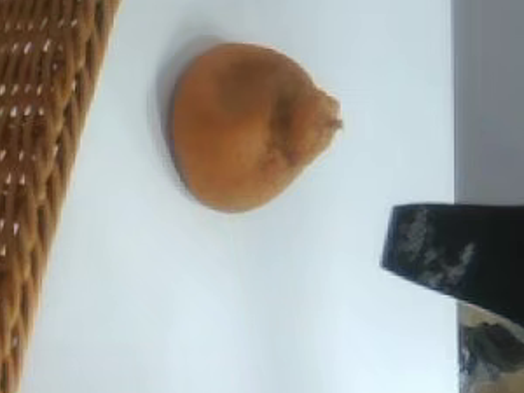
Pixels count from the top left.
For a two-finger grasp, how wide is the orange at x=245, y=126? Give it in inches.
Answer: That'd be about 3.3 in.
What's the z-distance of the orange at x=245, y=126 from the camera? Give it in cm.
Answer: The camera is 43.7 cm from the orange at x=245, y=126.
